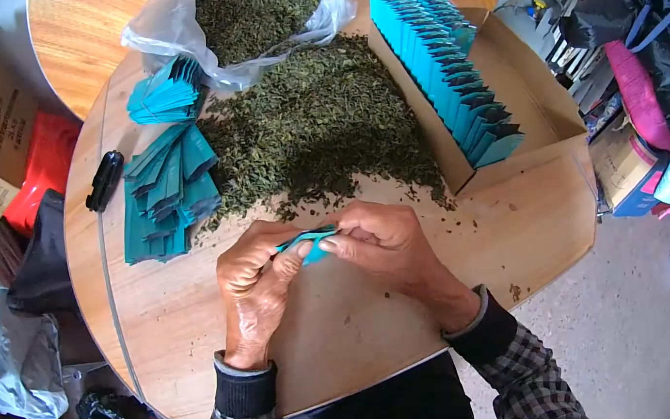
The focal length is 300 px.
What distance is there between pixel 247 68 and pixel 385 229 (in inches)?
12.01

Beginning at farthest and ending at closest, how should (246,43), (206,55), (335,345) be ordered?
1. (246,43)
2. (206,55)
3. (335,345)

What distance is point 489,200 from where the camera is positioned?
1.311ft

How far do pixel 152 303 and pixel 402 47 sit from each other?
0.51 meters

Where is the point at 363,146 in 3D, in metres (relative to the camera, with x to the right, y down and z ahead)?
(0.039, -0.087, 0.405)

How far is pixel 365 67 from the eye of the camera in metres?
0.43

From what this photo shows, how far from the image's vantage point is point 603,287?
1.02 meters

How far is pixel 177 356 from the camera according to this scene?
0.34m

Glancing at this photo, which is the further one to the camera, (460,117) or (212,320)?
(212,320)

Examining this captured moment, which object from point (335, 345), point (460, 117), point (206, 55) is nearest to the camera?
point (460, 117)

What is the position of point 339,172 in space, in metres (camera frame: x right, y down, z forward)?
(0.005, -0.051, 0.411)

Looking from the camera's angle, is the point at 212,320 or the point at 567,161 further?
the point at 567,161

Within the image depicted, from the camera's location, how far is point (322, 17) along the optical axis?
46.8cm

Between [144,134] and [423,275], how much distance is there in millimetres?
504

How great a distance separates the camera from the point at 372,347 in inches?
13.47

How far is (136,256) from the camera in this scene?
0.34m

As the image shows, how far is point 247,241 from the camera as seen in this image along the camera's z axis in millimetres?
271

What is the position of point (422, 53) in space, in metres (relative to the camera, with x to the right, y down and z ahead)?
(0.108, -0.203, 0.335)

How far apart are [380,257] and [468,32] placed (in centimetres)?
34.7

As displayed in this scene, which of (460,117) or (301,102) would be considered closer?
(460,117)

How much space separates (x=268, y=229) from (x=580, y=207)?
50.4 cm

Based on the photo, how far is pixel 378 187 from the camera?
40.9 centimetres

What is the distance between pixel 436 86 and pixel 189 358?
48.2cm
